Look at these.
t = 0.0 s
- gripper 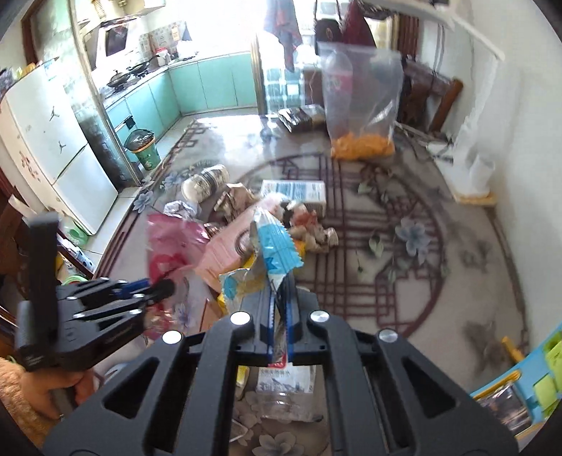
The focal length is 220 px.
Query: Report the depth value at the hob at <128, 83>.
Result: 152.7 centimeters or so.
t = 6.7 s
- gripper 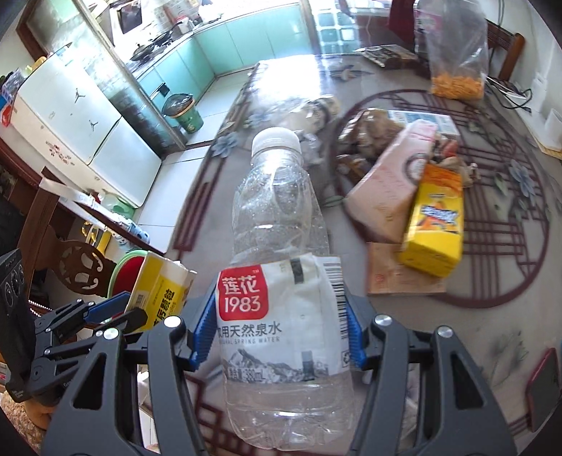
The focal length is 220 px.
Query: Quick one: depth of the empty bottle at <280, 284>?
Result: Estimated at 8.3 centimeters.
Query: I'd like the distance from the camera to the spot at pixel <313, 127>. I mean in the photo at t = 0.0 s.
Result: Its depth is about 54.5 centimeters.
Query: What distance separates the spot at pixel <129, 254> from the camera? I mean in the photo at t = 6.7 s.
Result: It's roughly 43.5 centimeters from the lens.
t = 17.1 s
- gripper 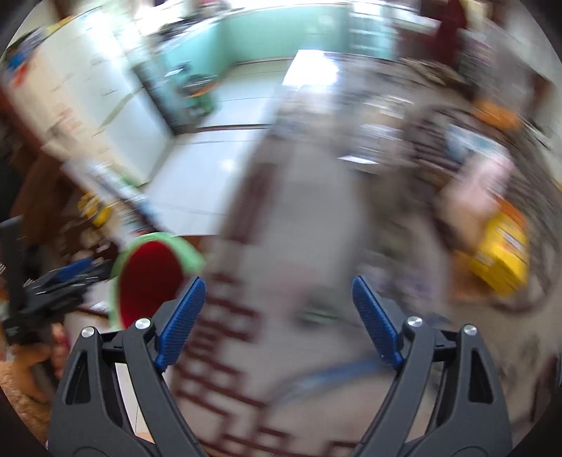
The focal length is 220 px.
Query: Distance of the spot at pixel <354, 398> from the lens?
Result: Around 15.4 centimeters.
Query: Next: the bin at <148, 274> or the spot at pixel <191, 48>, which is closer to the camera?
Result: The closer one is the bin at <148, 274>.
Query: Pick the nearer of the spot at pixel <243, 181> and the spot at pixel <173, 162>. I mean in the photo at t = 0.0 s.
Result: The nearer one is the spot at pixel <243, 181>.
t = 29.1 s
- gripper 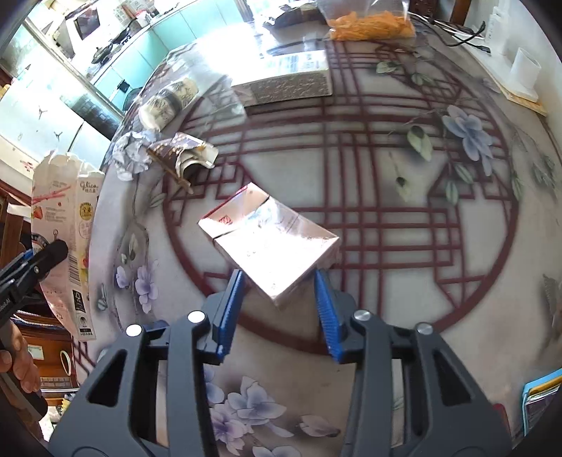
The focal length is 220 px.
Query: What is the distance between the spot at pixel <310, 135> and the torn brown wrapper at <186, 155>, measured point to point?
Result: About 12.9 centimeters, straight-line.
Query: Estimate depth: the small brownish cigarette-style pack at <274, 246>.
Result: Its depth is about 12.7 centimeters.
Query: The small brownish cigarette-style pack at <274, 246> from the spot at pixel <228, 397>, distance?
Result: Best guess: 14.8 centimeters.
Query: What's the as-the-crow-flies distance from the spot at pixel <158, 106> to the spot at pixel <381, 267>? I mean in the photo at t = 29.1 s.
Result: I'd say 33.3 centimeters.
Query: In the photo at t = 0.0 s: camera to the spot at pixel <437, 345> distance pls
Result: That's 22.8 centimeters.
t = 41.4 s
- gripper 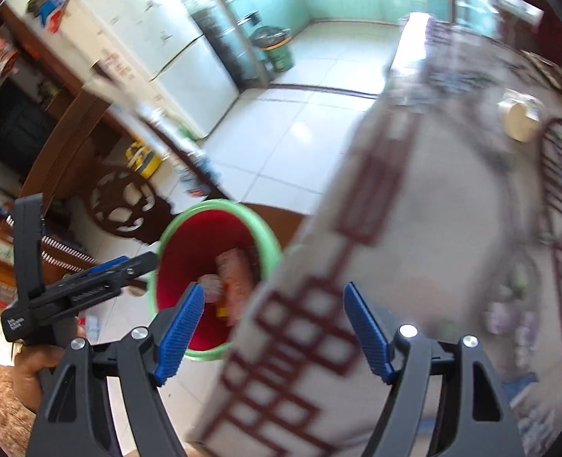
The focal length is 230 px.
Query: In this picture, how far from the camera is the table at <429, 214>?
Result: Close to 18.2 centimeters.
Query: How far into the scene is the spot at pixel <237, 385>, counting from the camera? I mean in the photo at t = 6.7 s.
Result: Estimated at 7.3 centimeters.
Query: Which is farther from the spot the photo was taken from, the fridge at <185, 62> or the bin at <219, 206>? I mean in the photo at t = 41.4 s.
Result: It would be the fridge.
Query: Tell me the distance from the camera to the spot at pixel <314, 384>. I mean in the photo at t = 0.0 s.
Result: 22.5 centimeters or so.
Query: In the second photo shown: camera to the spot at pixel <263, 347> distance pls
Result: Close to 7.6 centimeters.
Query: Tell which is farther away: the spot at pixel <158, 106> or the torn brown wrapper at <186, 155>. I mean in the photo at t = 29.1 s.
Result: The more distant is the spot at pixel <158, 106>.
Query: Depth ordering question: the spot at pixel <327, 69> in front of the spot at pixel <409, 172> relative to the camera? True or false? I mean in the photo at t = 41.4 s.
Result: false
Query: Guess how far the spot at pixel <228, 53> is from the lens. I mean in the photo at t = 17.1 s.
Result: It's 201.8 centimeters away.
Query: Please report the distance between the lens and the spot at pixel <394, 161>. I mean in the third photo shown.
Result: Around 23.7 centimeters.
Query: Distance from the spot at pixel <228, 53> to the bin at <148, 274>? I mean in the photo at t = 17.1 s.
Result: It comes to 270.1 centimeters.
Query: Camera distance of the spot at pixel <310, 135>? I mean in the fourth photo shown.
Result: Approximately 20.1 centimeters.
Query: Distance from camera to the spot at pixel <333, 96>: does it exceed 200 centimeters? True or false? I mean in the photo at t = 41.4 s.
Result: false
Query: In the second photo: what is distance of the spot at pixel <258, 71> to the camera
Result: Approximately 51.5 centimeters.
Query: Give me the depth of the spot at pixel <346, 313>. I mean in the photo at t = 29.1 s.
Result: About 7.8 centimeters from the camera.
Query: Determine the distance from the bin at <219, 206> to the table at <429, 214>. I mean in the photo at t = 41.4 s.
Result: Roughly 28.9 centimeters in a straight line.
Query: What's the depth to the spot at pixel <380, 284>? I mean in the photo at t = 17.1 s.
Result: The spot at pixel <380, 284> sits about 20.5 centimeters away.
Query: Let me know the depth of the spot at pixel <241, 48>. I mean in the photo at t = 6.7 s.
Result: The spot at pixel <241, 48> sits about 191.3 centimeters away.
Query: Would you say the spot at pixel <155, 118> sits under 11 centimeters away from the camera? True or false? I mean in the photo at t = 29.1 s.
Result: false
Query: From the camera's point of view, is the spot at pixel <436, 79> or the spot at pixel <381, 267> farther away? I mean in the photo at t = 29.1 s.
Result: The spot at pixel <436, 79> is farther.
